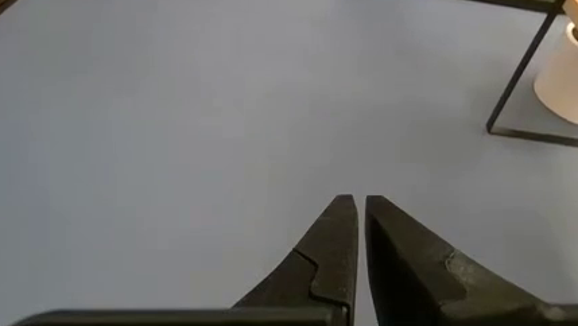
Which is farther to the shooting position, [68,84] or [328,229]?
[68,84]

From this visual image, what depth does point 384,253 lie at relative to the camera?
8.4 centimetres

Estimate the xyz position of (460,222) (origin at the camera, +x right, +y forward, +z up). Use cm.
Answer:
(13.5, 33.6, -4.7)

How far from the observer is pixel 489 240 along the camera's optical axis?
327mm

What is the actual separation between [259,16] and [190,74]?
0.139 metres

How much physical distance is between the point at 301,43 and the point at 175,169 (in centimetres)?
21.9

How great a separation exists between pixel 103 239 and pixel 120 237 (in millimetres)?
11

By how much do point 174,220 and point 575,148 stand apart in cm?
37.9

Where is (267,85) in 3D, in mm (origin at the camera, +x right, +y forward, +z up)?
(-20, 429, 76)

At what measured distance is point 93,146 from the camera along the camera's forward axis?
0.357 meters

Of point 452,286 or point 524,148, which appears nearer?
point 452,286

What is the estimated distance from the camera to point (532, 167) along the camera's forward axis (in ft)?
1.264

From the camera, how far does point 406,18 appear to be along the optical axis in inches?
21.83

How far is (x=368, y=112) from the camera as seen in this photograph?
416 millimetres

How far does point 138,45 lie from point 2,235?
0.231 m

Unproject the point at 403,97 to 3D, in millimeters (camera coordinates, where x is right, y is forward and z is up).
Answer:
(118, 438, 67)

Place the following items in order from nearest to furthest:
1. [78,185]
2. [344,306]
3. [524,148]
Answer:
[344,306] < [78,185] < [524,148]

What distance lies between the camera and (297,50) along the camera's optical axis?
1.565ft

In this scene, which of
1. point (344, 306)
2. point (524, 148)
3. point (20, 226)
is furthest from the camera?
point (524, 148)

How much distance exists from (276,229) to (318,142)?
3.87 inches

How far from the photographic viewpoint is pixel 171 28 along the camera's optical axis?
1.579ft

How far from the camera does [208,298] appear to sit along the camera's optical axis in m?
0.281
